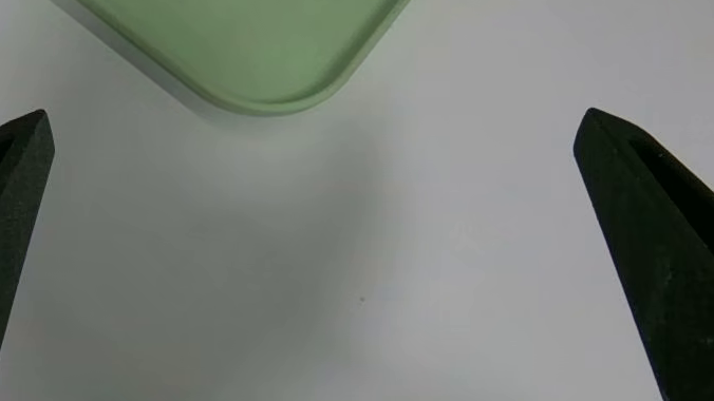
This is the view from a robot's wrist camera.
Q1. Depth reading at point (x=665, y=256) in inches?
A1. 3.9

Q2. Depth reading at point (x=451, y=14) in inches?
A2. 10.3

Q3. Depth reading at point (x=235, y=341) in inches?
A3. 8.2

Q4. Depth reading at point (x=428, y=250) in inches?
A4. 9.2

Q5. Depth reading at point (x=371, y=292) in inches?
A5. 8.9

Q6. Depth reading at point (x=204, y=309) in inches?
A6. 8.1

